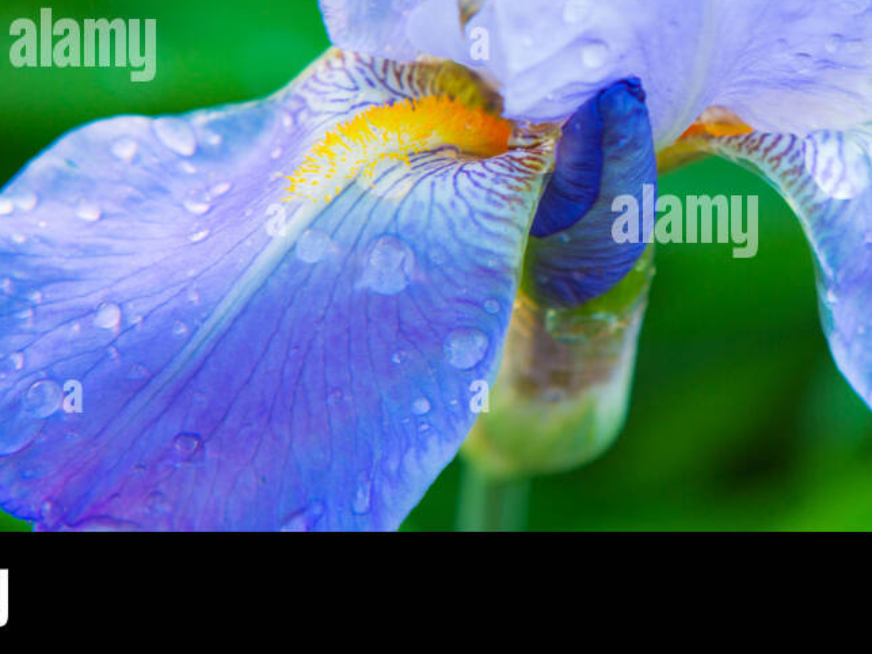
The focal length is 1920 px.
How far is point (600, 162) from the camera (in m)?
0.165
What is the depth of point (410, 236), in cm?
16.7
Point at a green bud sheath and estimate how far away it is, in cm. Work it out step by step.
Pixel: (562, 381)
Opposite edges: (495, 476), (651, 247)
Size in the image = √((651 - 495)² + (476 - 247)²) = 277 px
Real size ≈ 2.9 cm
Distance from the camera = focal length × real size / size in the image = 1920 × 2.9 / 277 = 20.1 cm
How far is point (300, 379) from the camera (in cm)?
16.3
